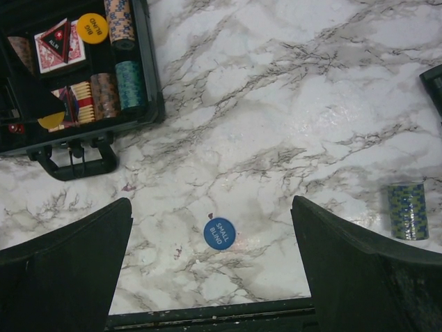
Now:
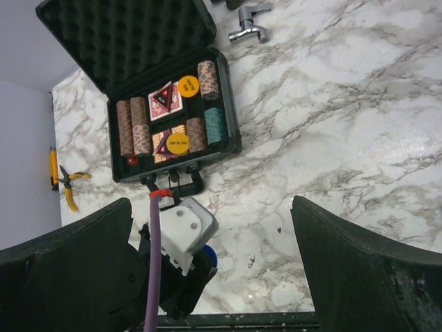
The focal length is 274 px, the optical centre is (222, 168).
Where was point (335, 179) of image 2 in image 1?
[275, 157]
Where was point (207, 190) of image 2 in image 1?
[122, 168]
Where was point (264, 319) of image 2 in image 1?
[192, 313]
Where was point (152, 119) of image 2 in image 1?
[41, 71]
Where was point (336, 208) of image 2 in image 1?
[275, 190]
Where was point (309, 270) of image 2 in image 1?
on the gripper
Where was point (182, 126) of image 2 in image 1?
[86, 84]
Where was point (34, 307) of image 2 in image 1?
on the gripper
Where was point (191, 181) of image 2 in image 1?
[100, 157]
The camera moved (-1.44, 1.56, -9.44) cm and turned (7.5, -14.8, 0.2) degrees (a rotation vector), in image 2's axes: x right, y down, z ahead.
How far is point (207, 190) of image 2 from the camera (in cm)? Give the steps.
Match in image 1: (122, 168)
Lens distortion: small
Without the rotation = (122, 168) rotated by (-7.5, 14.8, -0.2) degrees = (196, 203)
Parallax in y = 203 - 190 = 13 px
Pixels from centre = 203 - 168 = 35 px
Depth = (focal length * move down - pixels from centre * move ahead) / parallax = (274 * 1.56 - 35 * (-9.44)) / 13 = (427.44 - (-330.4)) / 13 = 757.84 / 13 = 58.3 cm
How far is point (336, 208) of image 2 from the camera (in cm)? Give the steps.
Match in image 1: (275, 190)
Lens distortion: small
Without the rotation = (275, 190) rotated by (-7.5, 14.8, -0.2) degrees = (356, 230)
Parallax in y = 230 - 208 = 22 px
Pixels from centre = 230 - 168 = 62 px
Depth = (focal length * move down - pixels from centre * move ahead) / parallax = (274 * 1.56 - 62 * (-9.44)) / 22 = (427.44 - (-585.28)) / 22 = 1012.72 / 22 = 46.0 cm
